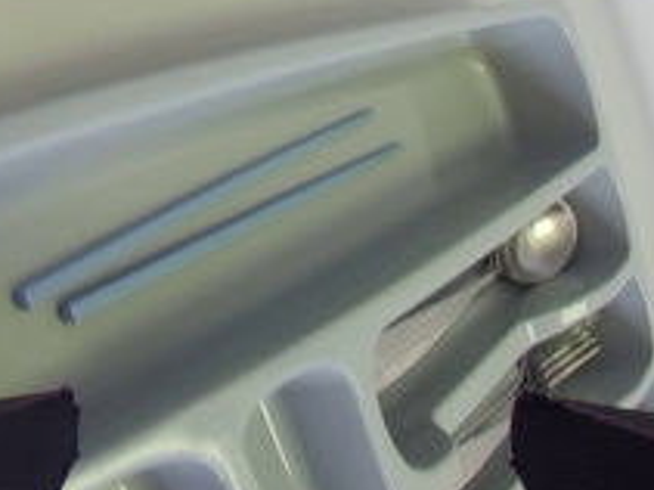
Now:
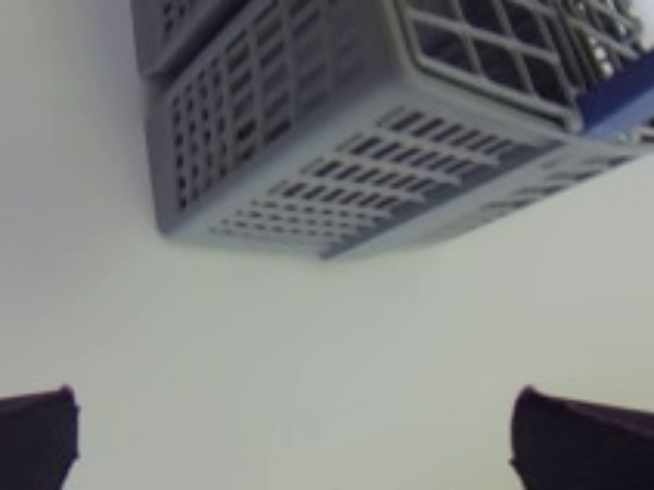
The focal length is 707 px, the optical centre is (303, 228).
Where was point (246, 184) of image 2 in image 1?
out of view
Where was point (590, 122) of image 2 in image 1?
out of view
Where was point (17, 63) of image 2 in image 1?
out of view
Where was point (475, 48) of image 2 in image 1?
out of view
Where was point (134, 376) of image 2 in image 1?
out of view
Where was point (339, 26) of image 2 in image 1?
out of view
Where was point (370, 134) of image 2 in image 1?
out of view
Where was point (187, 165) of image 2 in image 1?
out of view
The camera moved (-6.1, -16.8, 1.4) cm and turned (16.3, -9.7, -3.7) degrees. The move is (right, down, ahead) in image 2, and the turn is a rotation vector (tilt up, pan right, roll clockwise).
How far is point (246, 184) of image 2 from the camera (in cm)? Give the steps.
Match in image 1: out of view, so can't triangulate
Depth ≈ 19.4 cm
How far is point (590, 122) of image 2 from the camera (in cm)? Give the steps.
Match in image 1: out of view, so can't triangulate
Depth ≈ 17.6 cm
